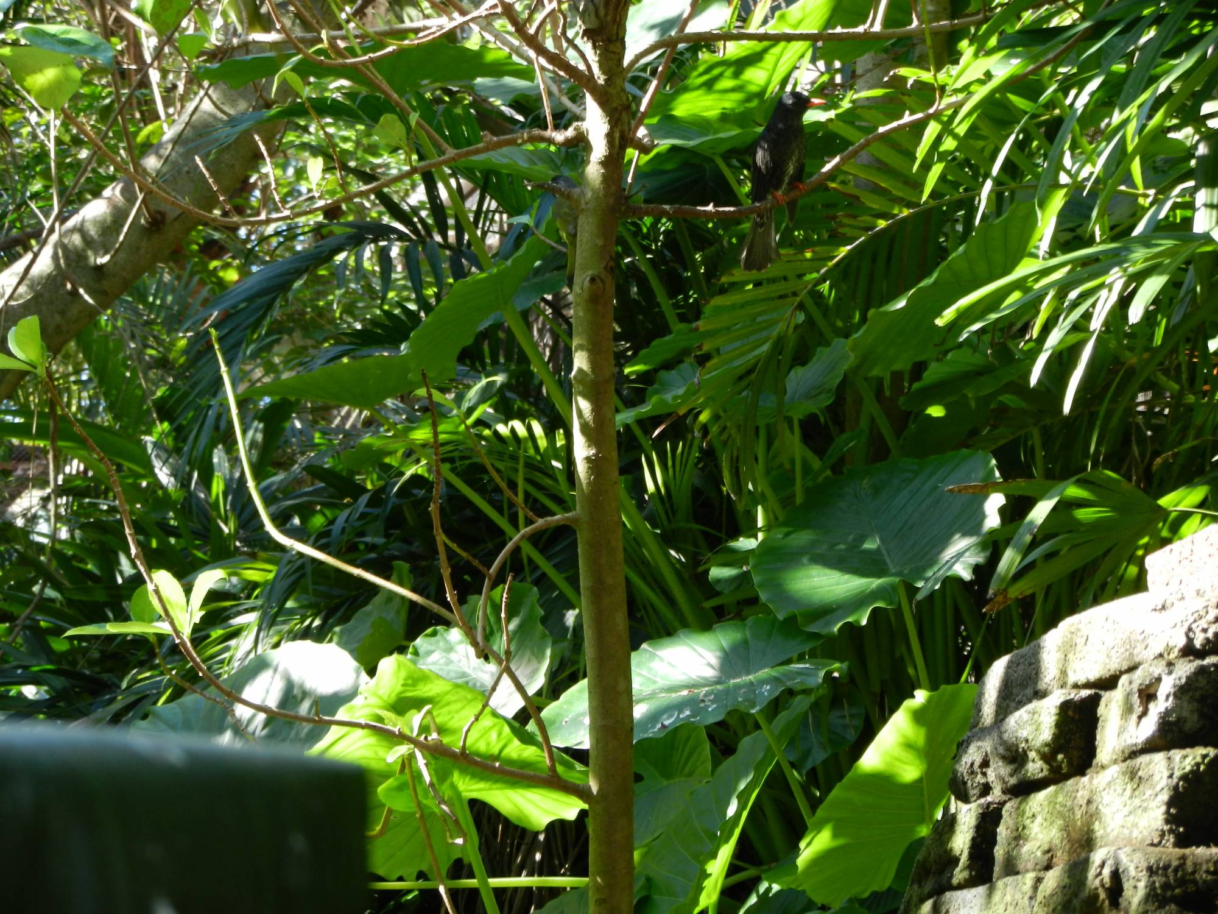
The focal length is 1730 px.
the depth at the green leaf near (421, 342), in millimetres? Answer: 2727 millimetres
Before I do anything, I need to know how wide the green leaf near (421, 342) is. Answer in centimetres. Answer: 33.1 centimetres
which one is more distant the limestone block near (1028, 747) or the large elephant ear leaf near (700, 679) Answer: the large elephant ear leaf
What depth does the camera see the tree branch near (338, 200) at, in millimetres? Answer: 1883 millimetres
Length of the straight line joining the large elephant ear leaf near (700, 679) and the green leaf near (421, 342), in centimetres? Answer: 70.7 centimetres
